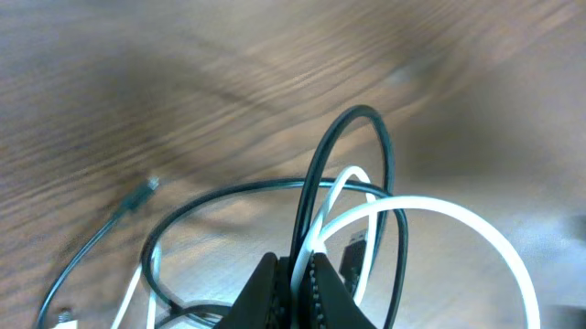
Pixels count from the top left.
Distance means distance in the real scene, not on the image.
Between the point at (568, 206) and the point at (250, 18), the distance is 41.4 cm.
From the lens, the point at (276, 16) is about 27.3 cm away.
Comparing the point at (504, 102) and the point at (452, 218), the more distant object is the point at (504, 102).
